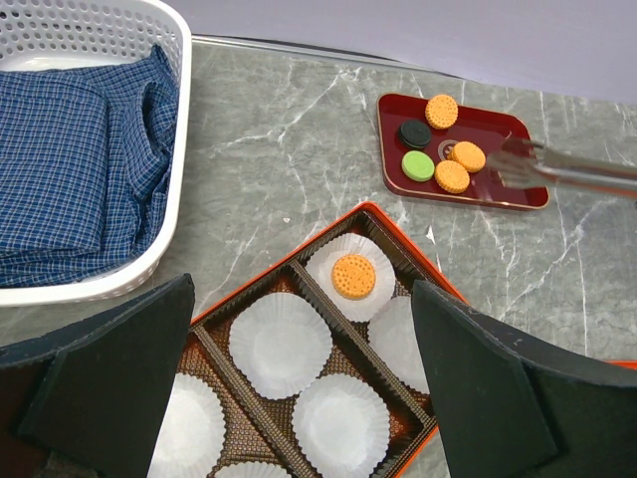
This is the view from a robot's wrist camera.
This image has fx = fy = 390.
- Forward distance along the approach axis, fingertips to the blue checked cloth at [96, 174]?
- about 19.9cm
